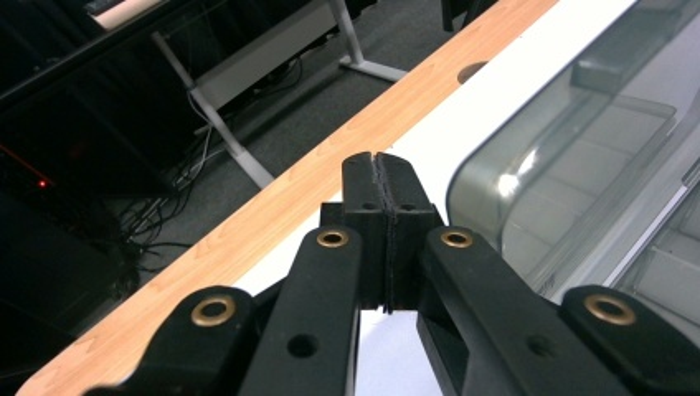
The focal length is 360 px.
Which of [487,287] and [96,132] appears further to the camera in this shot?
[96,132]

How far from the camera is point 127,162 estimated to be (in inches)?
51.52

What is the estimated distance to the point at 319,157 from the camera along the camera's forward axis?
391mm

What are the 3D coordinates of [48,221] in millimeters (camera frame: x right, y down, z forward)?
(-902, 74, 1067)

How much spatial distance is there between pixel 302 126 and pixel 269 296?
163.6 centimetres

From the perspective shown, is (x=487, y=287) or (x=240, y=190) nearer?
(x=487, y=287)

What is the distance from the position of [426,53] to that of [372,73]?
10.75 inches

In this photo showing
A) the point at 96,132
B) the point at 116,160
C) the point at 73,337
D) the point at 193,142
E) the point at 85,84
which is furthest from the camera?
the point at 193,142

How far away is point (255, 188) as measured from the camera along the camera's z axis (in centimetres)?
148.0

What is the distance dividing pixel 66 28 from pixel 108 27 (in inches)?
26.93

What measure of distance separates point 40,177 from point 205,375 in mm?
1859

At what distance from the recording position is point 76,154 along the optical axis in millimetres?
1507

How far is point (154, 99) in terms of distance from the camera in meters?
1.63

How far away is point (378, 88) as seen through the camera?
165.9 centimetres

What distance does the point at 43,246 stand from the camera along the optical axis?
1062 millimetres

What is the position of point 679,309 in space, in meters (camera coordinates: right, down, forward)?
(0.160, 0.054, 0.172)

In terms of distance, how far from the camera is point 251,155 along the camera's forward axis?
1.59 m

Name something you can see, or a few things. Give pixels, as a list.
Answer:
- lid [570,157]
